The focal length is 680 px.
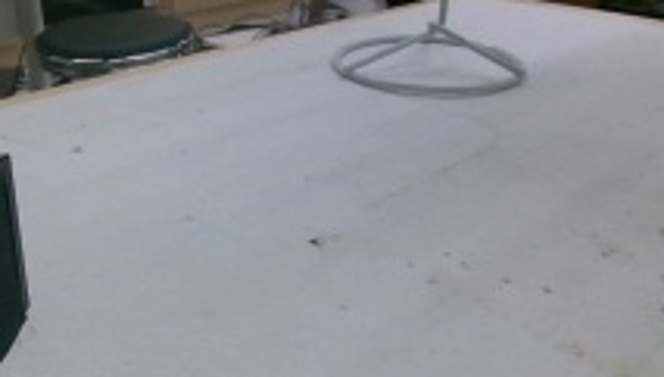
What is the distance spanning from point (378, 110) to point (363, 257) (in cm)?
16.6

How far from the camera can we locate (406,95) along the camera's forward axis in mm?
447

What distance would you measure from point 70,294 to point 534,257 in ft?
0.587

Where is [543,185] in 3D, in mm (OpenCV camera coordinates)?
(100, -2, 332)

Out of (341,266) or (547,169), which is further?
(547,169)

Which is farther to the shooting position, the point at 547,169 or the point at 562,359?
the point at 547,169

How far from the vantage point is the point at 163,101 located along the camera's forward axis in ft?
1.398

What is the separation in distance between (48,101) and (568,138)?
1.040 feet

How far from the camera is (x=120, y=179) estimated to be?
0.327 metres

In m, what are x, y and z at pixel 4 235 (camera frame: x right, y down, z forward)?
(-0.039, 0.006, 0.078)

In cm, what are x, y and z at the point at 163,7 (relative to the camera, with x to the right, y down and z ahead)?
(-76.6, -82.1, 298.1)

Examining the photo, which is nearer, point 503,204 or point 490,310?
point 490,310

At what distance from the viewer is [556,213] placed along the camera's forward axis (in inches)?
12.20

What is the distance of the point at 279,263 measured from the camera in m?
0.267

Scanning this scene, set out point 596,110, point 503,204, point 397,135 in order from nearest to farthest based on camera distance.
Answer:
point 503,204, point 397,135, point 596,110

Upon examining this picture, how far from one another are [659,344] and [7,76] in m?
2.527

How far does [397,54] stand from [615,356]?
346mm

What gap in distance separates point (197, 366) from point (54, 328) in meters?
0.055

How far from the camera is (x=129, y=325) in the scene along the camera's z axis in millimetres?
230

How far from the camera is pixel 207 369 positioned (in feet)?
0.700

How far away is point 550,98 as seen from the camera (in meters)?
0.445

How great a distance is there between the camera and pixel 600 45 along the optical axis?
0.565m

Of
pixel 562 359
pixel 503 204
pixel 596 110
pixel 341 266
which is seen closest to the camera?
pixel 562 359
